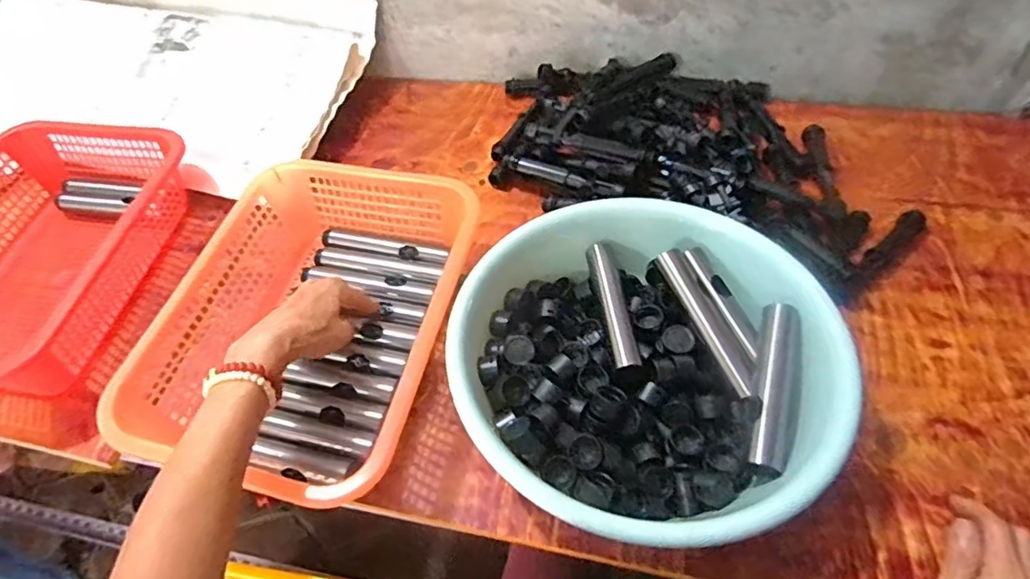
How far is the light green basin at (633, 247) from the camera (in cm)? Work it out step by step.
Edges: (445, 371), (861, 371)
Real size: about 35.1 cm
Apparent size = 861 - 445 = 416 px
Focal length: about 600 px
Distance = focal length * real size / apparent size = 600 * 35.1 / 416 = 50.6 cm
